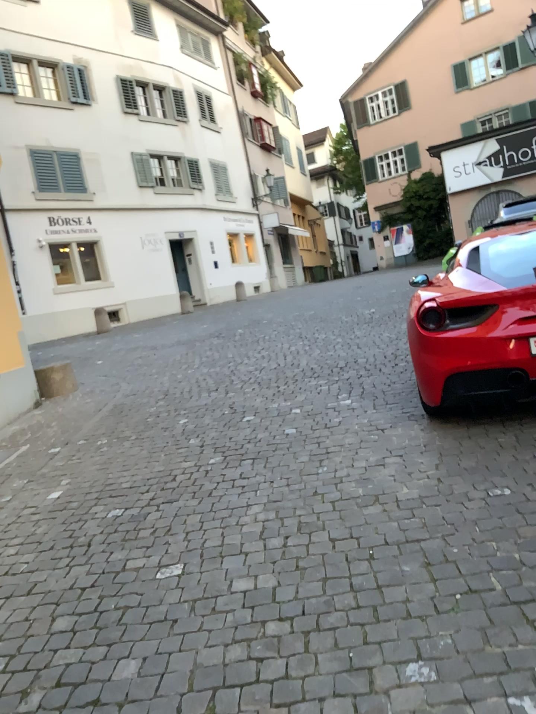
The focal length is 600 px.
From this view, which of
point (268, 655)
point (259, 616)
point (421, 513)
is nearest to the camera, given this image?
point (268, 655)

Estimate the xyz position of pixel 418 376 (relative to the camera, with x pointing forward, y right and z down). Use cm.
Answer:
(403, 103, 18)

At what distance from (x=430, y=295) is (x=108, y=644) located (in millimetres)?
2803

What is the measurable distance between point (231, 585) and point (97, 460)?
258 centimetres

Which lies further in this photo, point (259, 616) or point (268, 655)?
point (259, 616)

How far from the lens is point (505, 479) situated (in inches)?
121

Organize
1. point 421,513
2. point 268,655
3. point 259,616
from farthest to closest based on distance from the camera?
point 421,513 → point 259,616 → point 268,655

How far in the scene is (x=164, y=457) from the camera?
182 inches

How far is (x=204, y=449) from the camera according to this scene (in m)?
4.66

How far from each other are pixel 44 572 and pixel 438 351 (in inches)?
101

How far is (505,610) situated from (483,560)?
0.32m

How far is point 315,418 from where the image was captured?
15.8ft

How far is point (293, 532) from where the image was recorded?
117 inches

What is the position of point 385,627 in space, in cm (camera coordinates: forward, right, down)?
(212, 42, 99)

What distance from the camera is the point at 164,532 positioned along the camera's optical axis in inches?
128

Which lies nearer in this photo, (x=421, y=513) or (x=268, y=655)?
(x=268, y=655)

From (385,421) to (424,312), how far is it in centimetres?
92

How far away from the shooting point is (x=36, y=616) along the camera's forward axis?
262 cm

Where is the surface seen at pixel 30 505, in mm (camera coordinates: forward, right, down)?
(4035, -1595, 1053)

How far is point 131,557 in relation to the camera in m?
3.01

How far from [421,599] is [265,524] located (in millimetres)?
1058

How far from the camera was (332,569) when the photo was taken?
101 inches
